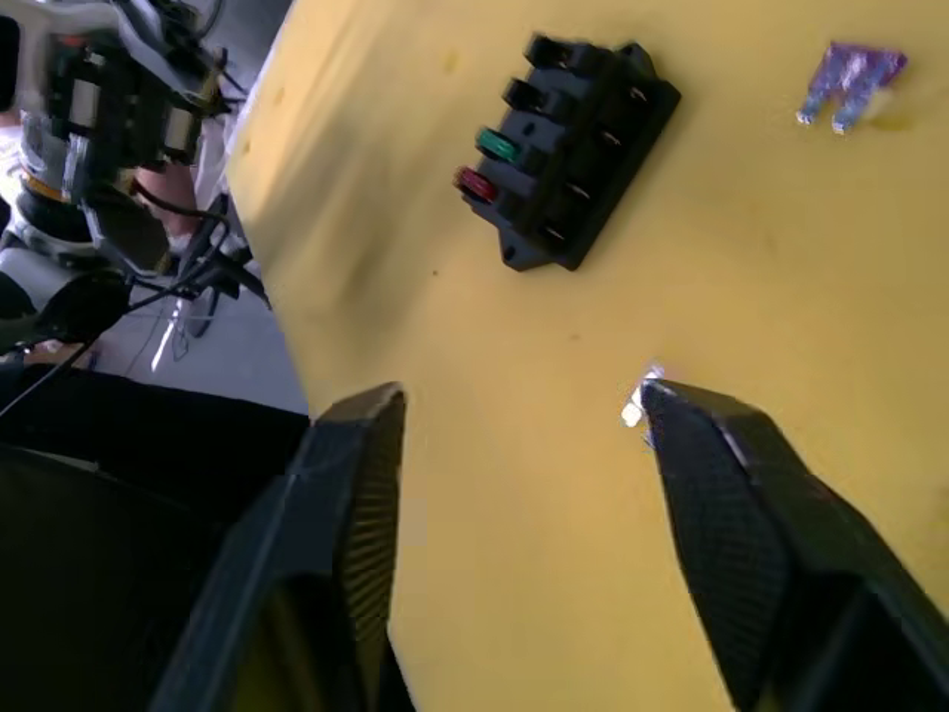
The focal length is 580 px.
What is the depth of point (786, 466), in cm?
6.7
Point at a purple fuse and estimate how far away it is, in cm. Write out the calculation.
Position in the image: (854, 70)
Edges: (832, 126), (870, 47)
Apparent size = √((870 − 832)² + (126 − 47)²) = 88 px
Actual size ≈ 2.1 cm
Distance from the camera = focal length × actual size ÷ apparent size = 580 × 2.1 ÷ 88 = 13.8 cm
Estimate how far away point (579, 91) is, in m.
0.182
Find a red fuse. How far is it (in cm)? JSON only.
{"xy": [469, 181], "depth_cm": 19.7}
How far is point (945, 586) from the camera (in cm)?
10.5
